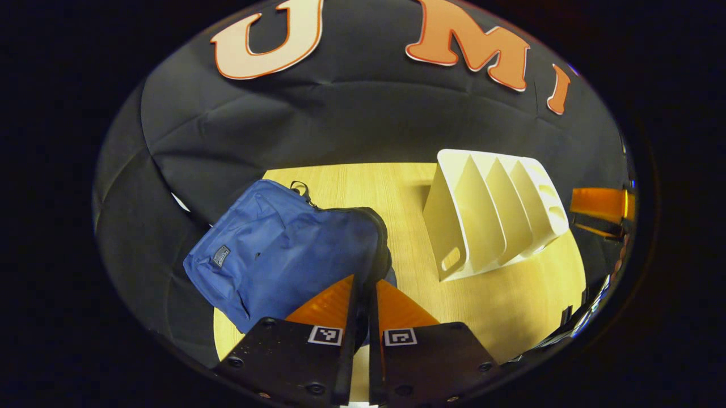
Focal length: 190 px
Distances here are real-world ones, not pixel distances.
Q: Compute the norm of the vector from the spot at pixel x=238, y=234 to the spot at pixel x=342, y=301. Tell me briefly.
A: I get 0.323 m.
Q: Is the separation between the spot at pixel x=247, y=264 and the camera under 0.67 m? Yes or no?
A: Yes.
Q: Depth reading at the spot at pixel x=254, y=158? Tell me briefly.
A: The depth is 0.523 m.
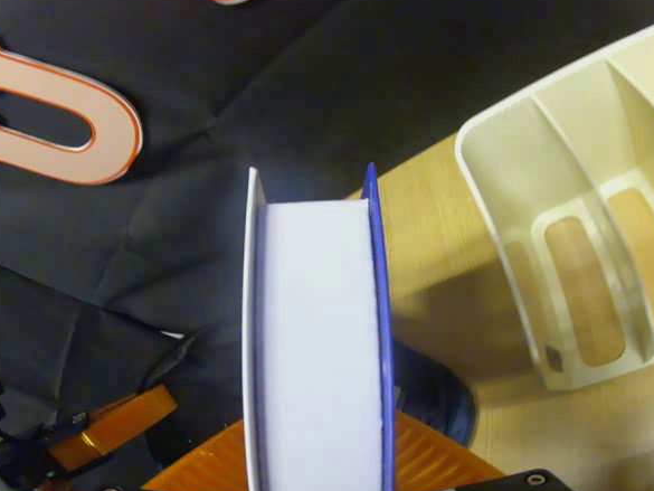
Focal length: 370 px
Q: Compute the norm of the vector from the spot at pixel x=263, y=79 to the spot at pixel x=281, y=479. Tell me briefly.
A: I get 0.406 m.
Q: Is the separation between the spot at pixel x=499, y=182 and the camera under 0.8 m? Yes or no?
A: Yes.
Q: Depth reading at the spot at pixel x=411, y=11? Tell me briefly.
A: The depth is 0.288 m.
